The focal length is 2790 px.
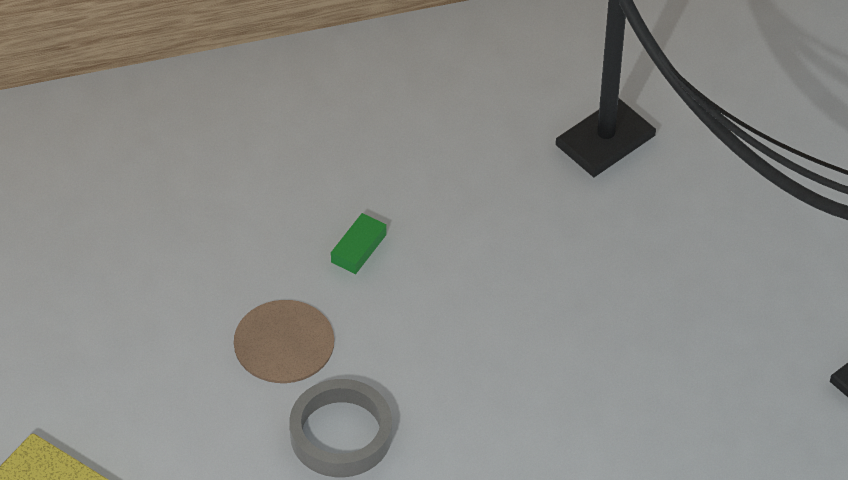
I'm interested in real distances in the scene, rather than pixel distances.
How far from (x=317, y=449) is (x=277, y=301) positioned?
7.75 inches

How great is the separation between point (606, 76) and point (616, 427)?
0.37 metres

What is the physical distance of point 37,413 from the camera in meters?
2.70

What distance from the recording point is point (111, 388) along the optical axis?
2.72 m

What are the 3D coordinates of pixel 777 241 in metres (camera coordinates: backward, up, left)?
(-2.838, -0.002, -0.360)

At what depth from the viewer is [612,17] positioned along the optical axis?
275.7 cm

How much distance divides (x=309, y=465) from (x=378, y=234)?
0.918 feet

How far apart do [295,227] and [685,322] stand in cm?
40.9

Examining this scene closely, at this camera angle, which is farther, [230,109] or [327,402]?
[230,109]

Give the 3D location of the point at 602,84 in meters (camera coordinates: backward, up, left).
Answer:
(-2.842, 0.158, -0.182)

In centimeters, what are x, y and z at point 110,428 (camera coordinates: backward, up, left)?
(-269.1, -18.2, 30.3)

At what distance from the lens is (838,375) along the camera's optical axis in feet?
8.91

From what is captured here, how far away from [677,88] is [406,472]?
46.2 centimetres

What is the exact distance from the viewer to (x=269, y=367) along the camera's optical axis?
8.962 feet

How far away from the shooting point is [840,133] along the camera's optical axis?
9.605ft

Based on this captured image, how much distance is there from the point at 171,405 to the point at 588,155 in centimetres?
51.6

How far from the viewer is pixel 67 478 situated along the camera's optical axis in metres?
2.61

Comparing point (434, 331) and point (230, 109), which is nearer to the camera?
point (434, 331)

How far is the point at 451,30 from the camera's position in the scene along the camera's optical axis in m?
3.02

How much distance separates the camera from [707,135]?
2.92 metres
